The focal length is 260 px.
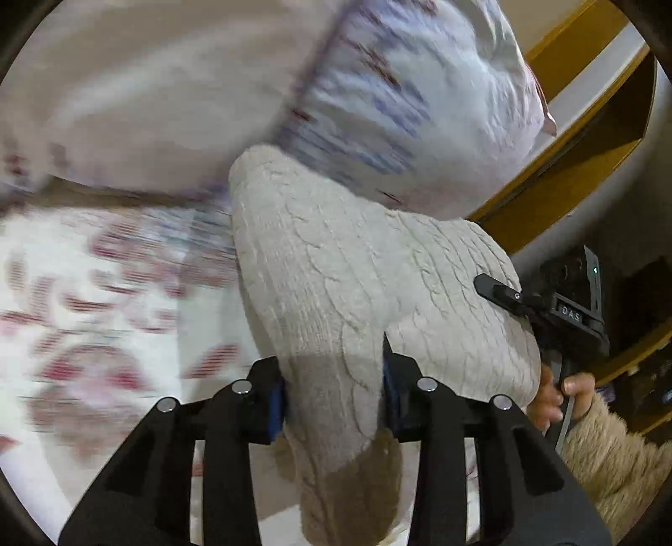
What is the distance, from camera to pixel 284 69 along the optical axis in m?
0.146

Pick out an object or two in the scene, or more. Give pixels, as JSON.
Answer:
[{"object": "white bedsheet", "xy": [93, 303]}, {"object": "large pale pillow", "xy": [420, 105]}, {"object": "beige cable-knit garment", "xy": [336, 269]}]

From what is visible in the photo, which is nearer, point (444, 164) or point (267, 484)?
point (267, 484)

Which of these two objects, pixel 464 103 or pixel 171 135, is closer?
pixel 171 135

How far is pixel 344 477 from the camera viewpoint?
0.073m

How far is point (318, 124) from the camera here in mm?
204

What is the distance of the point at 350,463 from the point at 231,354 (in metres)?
0.113

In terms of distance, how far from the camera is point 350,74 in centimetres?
16.6

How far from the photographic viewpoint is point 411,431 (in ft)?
0.211

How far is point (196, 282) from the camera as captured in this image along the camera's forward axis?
0.553 feet

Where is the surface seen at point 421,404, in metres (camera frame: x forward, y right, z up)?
(0.072, 0.028, -0.041)

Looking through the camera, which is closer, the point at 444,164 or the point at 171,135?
the point at 171,135

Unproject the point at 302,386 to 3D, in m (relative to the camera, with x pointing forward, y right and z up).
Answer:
(0.086, -0.011, -0.039)

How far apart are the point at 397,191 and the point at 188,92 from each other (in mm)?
260

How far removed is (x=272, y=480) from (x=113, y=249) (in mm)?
191

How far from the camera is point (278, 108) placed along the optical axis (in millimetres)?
178

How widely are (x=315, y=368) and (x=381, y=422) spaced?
3.2cm

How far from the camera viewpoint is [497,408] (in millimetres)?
61
